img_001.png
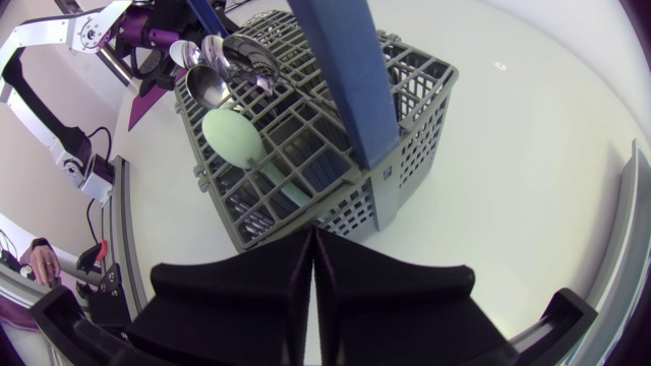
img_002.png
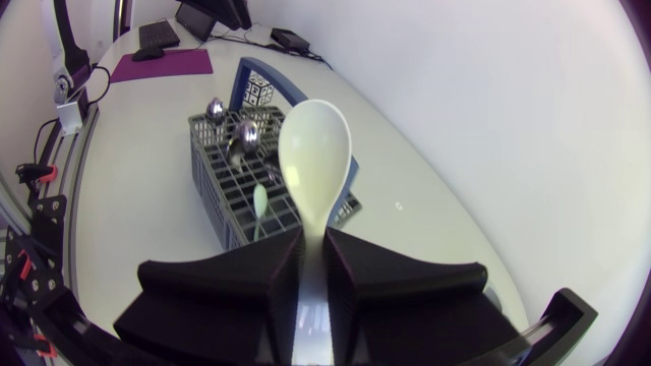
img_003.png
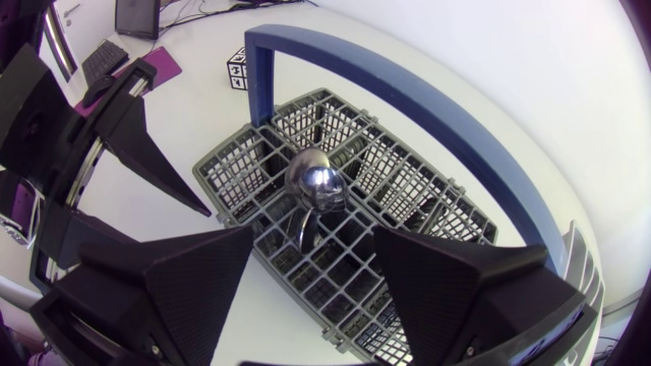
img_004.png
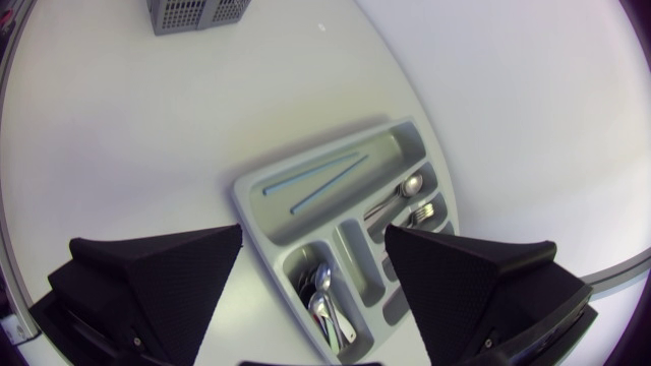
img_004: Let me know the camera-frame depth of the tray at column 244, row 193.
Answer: Along the camera's viewing axis, the tray at column 244, row 193 is 21.6 centimeters out.
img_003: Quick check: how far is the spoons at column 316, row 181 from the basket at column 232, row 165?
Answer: The spoons at column 316, row 181 and the basket at column 232, row 165 sit about 8.0 centimeters from each other.
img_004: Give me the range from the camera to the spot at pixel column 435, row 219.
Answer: The camera is separated from the spot at pixel column 435, row 219 by 40.3 centimeters.
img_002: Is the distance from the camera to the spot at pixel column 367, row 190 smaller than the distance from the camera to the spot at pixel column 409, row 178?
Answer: Yes.
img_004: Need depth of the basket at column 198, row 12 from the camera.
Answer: From where the picture was taken, the basket at column 198, row 12 is about 22.9 centimeters away.
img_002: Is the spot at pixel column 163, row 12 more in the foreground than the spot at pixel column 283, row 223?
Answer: No.
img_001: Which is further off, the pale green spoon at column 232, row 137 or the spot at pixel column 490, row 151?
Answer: Out of the pale green spoon at column 232, row 137 and the spot at pixel column 490, row 151, the one further from the camera is the spot at pixel column 490, row 151.
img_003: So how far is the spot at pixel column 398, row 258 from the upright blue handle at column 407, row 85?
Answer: Measured in 3D, the distance from the spot at pixel column 398, row 258 to the upright blue handle at column 407, row 85 is 6.5 centimeters.
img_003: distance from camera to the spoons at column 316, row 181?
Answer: The z-distance from the camera to the spoons at column 316, row 181 is 12.2 centimeters.
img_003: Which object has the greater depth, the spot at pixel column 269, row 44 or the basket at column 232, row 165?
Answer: Seen from the camera, of the spot at pixel column 269, row 44 and the basket at column 232, row 165 the further one is the basket at column 232, row 165.
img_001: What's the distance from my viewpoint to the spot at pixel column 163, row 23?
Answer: In camera coordinates, the spot at pixel column 163, row 23 has a depth of 17.7 centimeters.
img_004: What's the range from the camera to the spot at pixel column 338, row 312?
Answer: The camera's distance to the spot at pixel column 338, row 312 comes out to 25.7 centimeters.
